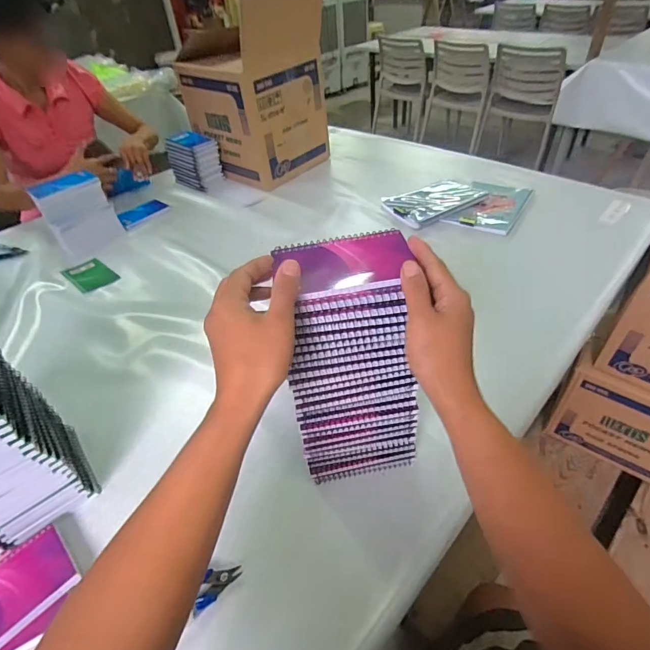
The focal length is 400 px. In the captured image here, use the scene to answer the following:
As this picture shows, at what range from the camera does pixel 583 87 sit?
6.409ft

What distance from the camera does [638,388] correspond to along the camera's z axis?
0.920m

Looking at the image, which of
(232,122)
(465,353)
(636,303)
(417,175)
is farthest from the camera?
(417,175)

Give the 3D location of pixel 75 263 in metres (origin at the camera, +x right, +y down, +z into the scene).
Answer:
(-0.572, -0.143, 0.939)

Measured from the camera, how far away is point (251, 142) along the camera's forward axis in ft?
3.453

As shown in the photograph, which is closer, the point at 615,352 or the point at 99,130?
the point at 615,352

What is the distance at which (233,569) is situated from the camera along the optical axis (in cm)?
42.6

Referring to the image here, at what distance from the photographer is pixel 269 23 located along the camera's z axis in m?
0.898

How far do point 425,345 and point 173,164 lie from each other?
1122 millimetres

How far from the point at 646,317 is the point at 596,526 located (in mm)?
559

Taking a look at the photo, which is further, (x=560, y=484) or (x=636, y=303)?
(x=560, y=484)

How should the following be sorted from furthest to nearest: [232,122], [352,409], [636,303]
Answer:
[232,122], [636,303], [352,409]

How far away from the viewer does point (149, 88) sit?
7.010 ft

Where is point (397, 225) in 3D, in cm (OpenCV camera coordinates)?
(17.3, -23.6, 94.4)

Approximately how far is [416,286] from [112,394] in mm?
548

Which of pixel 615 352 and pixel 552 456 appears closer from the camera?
pixel 615 352

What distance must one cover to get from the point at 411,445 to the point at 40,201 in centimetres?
91.0

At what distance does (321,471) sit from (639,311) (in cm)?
78.2

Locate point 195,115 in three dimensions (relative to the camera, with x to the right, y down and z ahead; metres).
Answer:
(-0.362, -0.585, 1.128)

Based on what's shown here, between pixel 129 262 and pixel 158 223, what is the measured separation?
0.530 feet

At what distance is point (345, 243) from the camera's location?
1.282 ft

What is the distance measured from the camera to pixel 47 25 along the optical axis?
1.063 m

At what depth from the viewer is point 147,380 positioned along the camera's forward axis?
67.2 centimetres
